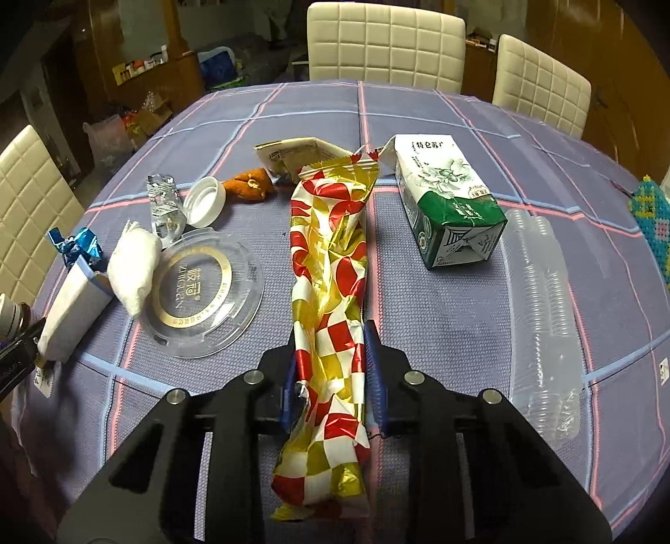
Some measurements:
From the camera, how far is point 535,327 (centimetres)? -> approx. 10.9cm
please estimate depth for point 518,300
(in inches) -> approx. 5.2in
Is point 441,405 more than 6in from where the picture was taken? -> nope
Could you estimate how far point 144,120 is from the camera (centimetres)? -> approx. 144.5cm
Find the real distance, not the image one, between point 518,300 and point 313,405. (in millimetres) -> approx. 136mm
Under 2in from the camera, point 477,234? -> nope
